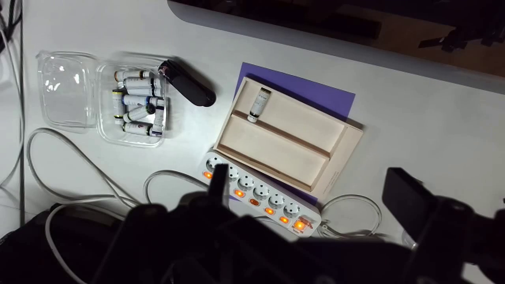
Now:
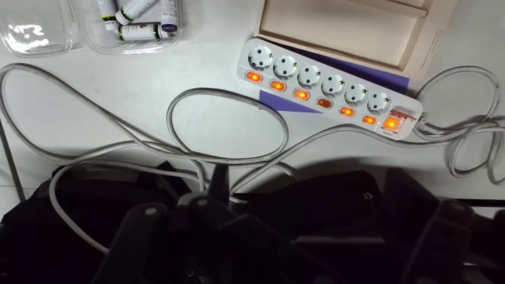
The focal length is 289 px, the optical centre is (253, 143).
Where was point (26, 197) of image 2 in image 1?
[25, 219]
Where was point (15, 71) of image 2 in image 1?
[44, 134]
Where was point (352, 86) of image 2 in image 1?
[276, 194]
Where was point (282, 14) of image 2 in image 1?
[236, 137]
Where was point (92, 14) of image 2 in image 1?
[108, 110]
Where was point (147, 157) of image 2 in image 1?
[124, 208]
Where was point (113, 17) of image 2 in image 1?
[121, 117]
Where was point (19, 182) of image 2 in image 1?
[23, 207]
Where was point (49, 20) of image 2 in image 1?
[78, 106]
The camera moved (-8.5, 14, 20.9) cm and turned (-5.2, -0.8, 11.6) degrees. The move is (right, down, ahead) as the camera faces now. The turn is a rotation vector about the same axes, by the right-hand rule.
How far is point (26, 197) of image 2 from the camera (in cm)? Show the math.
Same point in image 1: (25, 219)
Lens distortion: small
Without the rotation = (25, 219) rotated by (5.2, 0.8, -11.6) degrees = (54, 233)
Parallax in y = 233 - 197 = 36 px
Pixels from centre = 233 - 143 = 90 px
Depth = (focal length · move down - pixels from centre · move ahead) / parallax = (289 · 14 - 90 · 20.9) / 36 = (4046 - 1881) / 36 = 2165 / 36 = 60.1 cm
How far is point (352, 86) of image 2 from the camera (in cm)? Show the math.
Same point in image 1: (276, 194)
Lens distortion: small
Without the rotation = (276, 194) rotated by (5.2, 0.8, -11.6) degrees = (287, 162)
Parallax in y = 162 - 86 = 76 px
Pixels from centre = 162 - 143 = 19 px
Depth = (focal length · move down - pixels from centre · move ahead) / parallax = (289 · 14 - 19 · 20.9) / 76 = (4046 - 397.1) / 76 = 3648.9 / 76 = 48.0 cm
